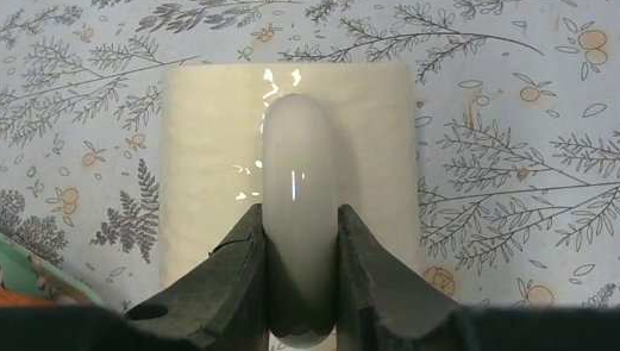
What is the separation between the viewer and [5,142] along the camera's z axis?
33.0cm

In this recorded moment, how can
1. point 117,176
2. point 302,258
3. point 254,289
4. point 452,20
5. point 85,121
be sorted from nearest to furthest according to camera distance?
point 254,289 < point 302,258 < point 452,20 < point 117,176 < point 85,121

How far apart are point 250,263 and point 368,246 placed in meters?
0.025

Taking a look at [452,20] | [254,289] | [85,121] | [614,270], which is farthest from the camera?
[85,121]

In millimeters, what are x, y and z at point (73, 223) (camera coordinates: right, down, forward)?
(-136, 27, 295)

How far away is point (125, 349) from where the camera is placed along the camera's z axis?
39 millimetres

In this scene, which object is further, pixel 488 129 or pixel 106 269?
pixel 106 269

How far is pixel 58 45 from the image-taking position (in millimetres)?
348

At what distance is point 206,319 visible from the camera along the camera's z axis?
71 millimetres

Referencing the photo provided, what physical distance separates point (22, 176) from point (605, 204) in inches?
12.67

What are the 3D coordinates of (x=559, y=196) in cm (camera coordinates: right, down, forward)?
(11.2, 0.9, 23.2)

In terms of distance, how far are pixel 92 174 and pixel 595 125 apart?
0.271 meters

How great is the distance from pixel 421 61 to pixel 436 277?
11.4 centimetres

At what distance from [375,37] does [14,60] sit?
0.254 meters

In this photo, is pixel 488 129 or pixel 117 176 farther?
pixel 117 176

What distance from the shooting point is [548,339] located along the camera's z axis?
3.3cm

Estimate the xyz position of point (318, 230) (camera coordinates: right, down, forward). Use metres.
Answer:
(0.002, 0.013, 0.123)

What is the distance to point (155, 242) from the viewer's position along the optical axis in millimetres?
277

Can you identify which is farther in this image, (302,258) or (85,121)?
(85,121)

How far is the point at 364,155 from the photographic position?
0.174 metres

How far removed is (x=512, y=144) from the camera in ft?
0.805

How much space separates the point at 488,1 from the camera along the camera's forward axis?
274mm

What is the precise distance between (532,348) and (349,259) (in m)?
0.071
